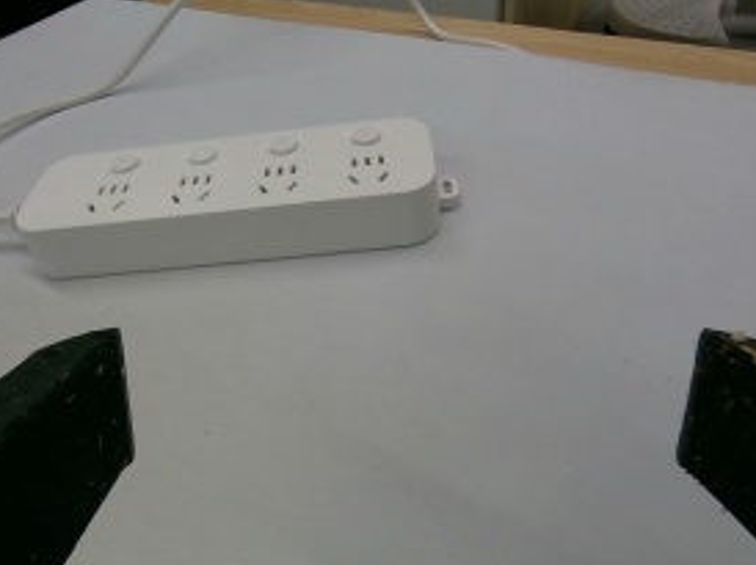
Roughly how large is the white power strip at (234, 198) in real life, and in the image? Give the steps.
Actual span ≈ 19.9 cm
Endpoints: (17, 220), (434, 179)
Apparent span = √((434 − 17)² + (220 − 179)²) = 419 px
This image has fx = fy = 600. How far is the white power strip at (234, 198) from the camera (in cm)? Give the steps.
Depth = focal length × actual span / apparent span = 600 × 19.9 / 419 = 28.5 cm
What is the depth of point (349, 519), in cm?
19.0
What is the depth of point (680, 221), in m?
0.271
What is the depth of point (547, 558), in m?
0.173
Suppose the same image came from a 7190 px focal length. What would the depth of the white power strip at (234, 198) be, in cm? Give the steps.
Depth = focal length × actual span / apparent span = 7190 × 19.9 / 419 = 341.5 cm
